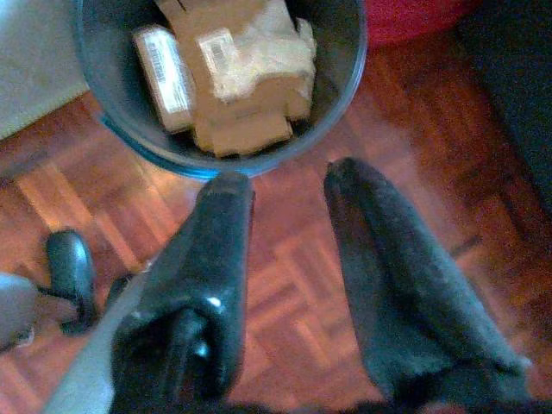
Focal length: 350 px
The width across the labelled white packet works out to five centimetres.
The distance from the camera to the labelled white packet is forty-four centimetres.
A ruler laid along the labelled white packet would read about fourteen centimetres.
